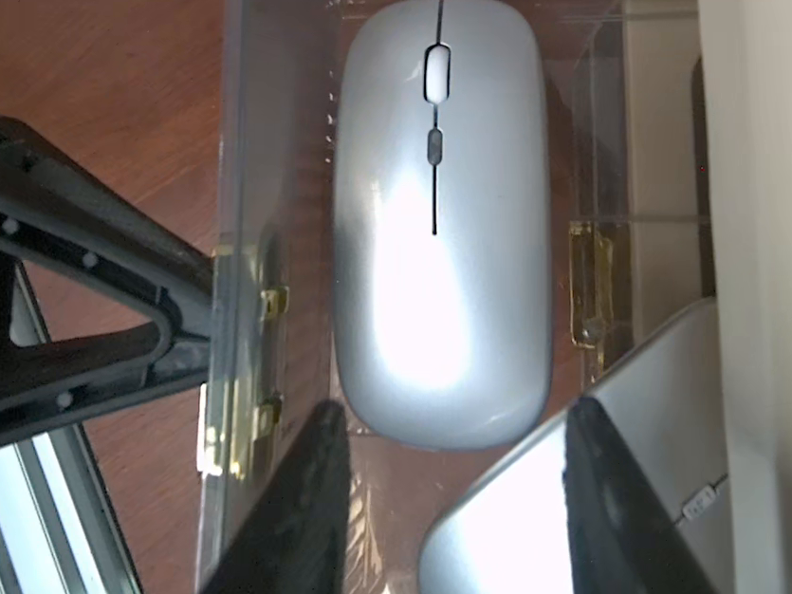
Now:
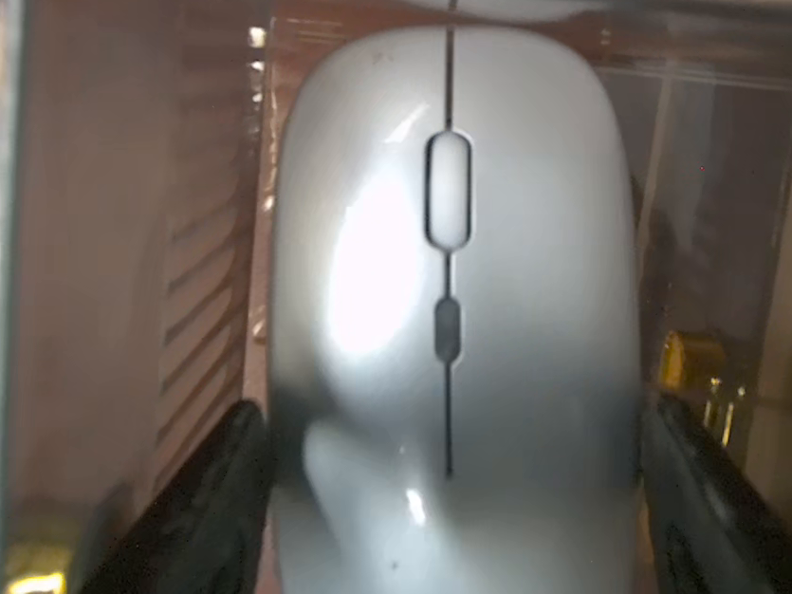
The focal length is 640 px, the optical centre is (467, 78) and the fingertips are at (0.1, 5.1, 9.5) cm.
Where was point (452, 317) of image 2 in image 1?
[438, 140]
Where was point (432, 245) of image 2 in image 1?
[427, 101]
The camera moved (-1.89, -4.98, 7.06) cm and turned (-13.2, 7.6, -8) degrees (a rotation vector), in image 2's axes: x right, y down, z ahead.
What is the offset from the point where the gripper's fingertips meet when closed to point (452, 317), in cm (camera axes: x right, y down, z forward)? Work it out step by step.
Same point in image 1: (438, 140)
Lens distortion: small
With the camera's turn undone = (438, 140) rotated by (13.2, -7.6, 8) degrees = (353, -19)
Shift in y = -19 - 317 = -336 px
Pixels from centre = -19 - 78 = -97 px
Depth = (focal length * move down - pixels from centre * move ahead) / shift = (640 * (-4.98) - (-97) * 7.06) / (-336) = (-3187.2 - (-684.82)) / (-336) = -2502.38 / (-336) = 7.4 cm
Right of the camera ≈ -0.2 cm
Down from the camera ≈ 2.6 cm
Offset = (right, down, depth) - fingertips = (-0.2, 2.6, 7.4) - (0.1, 5.1, 9.5) = (-0.3, -2.5, -2.1) cm
Would closing now pinch that exact spot? no
